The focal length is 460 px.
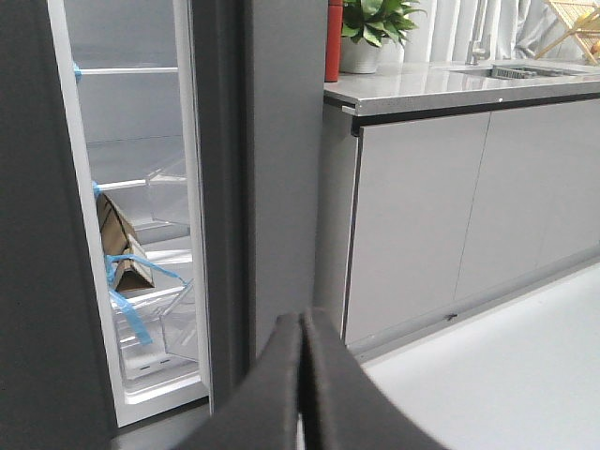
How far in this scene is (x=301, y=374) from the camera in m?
0.090

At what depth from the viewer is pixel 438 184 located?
1.310 metres

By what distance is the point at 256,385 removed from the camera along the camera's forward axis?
0.079 meters

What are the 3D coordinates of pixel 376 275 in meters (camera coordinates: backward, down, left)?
(-1.283, 0.167, -0.204)

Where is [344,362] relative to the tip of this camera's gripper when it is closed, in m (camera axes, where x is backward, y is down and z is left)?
(0.029, -0.004, -0.007)

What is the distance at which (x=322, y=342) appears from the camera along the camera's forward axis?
95mm

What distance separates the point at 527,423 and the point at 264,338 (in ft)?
2.830

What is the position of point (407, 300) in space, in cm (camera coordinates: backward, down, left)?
(-141.9, 26.3, -32.0)

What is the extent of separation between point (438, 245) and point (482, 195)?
213 mm

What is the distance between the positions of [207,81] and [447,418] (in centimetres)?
122.8

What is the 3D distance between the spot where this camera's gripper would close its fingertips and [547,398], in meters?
1.475

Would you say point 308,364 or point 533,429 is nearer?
point 308,364

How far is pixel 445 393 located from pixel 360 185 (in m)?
0.676

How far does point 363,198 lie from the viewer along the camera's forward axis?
1.146 meters

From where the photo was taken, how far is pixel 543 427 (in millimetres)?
1232

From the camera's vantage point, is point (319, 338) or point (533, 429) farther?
point (533, 429)

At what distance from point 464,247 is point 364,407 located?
152.3 cm

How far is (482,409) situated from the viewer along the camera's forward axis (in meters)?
1.283

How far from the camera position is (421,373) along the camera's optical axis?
4.580ft

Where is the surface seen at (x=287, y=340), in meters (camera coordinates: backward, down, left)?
(-0.096, 0.026, 0.003)

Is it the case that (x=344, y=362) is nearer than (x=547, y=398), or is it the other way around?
(x=344, y=362)

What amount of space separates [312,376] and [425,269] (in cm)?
139.1

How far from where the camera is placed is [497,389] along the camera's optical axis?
1.351 metres

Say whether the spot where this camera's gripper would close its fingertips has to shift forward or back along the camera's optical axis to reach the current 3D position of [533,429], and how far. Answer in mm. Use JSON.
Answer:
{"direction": "forward", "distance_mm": 1104}
